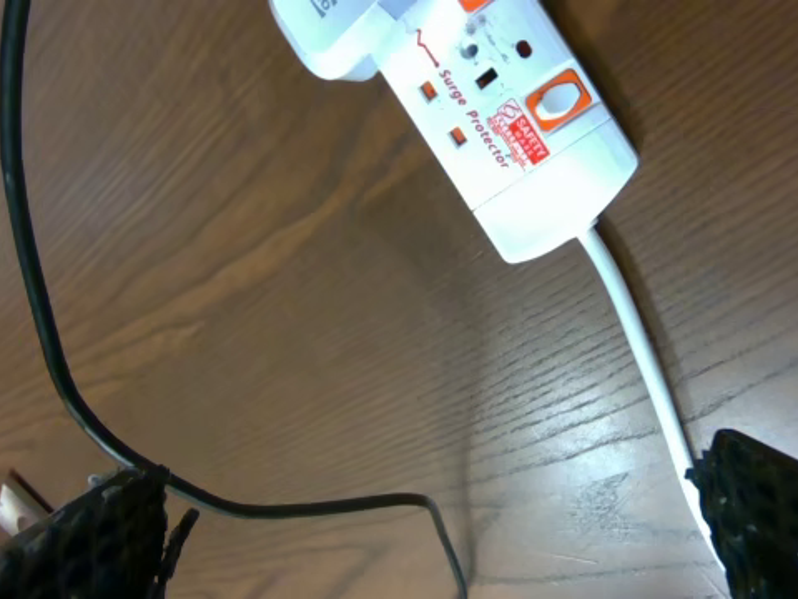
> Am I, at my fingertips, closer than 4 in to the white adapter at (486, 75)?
No.
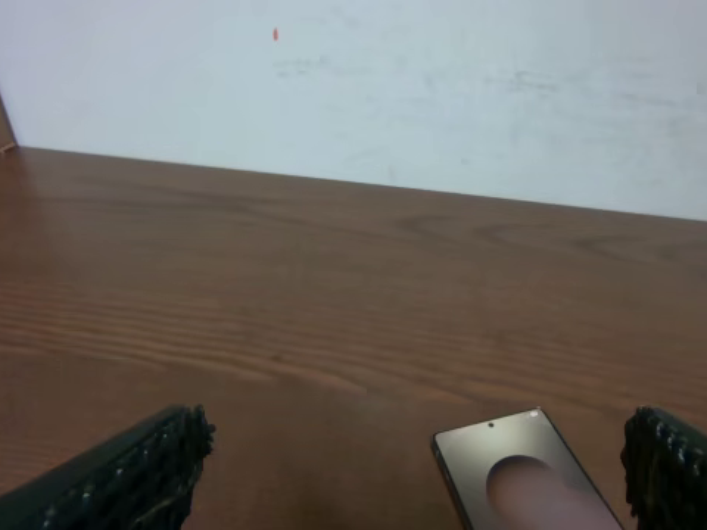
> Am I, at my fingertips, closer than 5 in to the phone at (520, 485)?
No.
